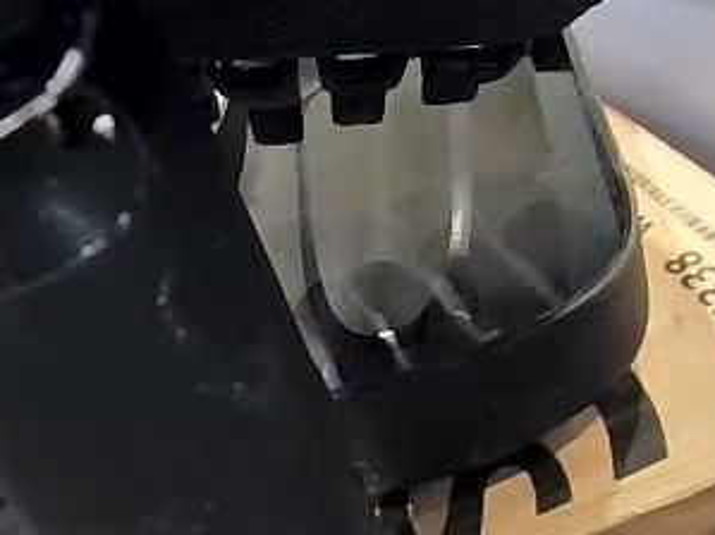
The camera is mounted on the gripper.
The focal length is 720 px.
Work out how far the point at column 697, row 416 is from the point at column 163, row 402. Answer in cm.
11.0 centimeters.
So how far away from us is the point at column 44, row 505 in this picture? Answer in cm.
6.6 centimeters.
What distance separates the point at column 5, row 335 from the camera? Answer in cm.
5.8 centimeters.
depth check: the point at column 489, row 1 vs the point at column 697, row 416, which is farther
The point at column 697, row 416.
